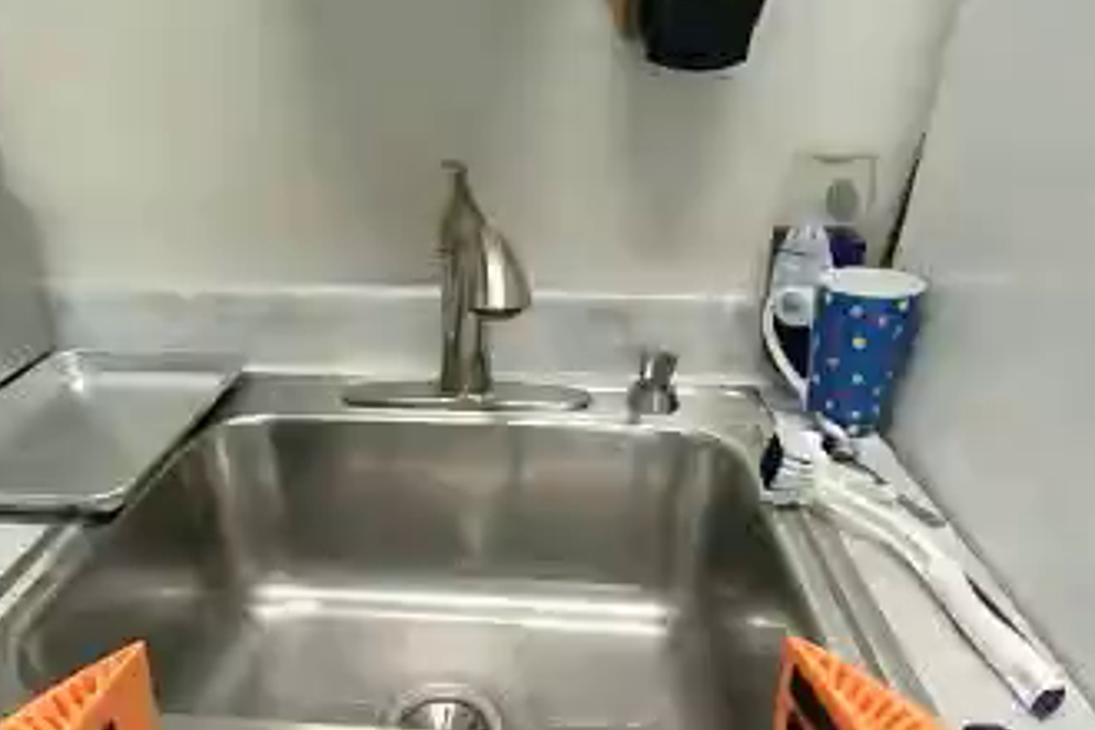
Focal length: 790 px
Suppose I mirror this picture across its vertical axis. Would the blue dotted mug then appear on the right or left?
left
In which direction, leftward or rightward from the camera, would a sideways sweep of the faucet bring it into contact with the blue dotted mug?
rightward
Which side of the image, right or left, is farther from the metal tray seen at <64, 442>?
right
